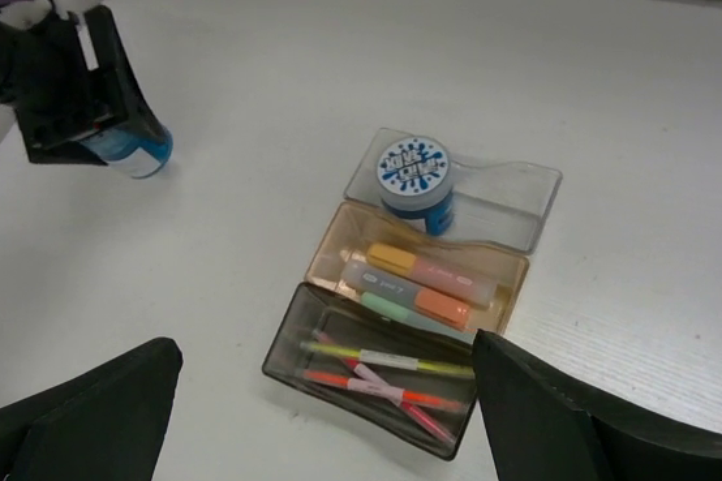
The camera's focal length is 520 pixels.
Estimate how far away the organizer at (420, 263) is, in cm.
49.0
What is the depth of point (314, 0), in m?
0.623
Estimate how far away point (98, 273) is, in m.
0.556
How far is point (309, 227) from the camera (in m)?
0.510
